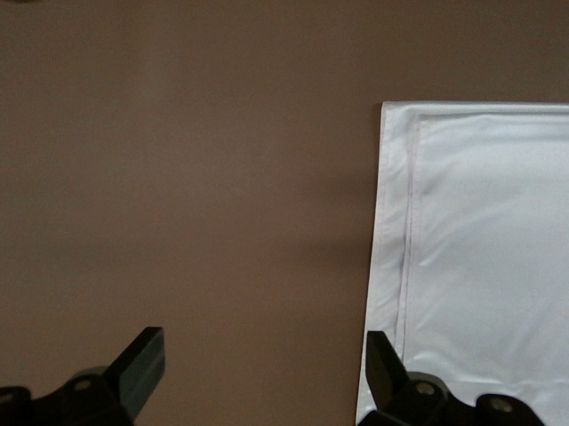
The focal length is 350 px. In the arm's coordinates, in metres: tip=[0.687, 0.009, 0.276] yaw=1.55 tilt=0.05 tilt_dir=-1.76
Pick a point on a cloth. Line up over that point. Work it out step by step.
Cloth: pixel (468, 293)
Where the gripper would land: (290, 248)
Error right in the image ≈ 0.225 m
Error up in the image ≈ -0.061 m
Image right, in the arm's axes = (cos(yaw), sin(yaw)) = (cos(1.55), sin(1.55)) = (0.021, 1.000)
Image up, in the arm's axes = (-sin(yaw), cos(yaw)) = (-1.000, 0.021)
Move = error right × image right + error up × image up = 0.225 × (0.021, 1.000) + (-0.061) × (-1.000, 0.021) = (0.066, 0.224) m
Target = tip + move = (0.687, 0.009) + (0.066, 0.224) = (0.753, 0.233) m
Length of the move = √(0.066² + 0.224²) = 0.234 m
Lined up already (within 0.02 m)? 0.234 ≥ 0.02, so no
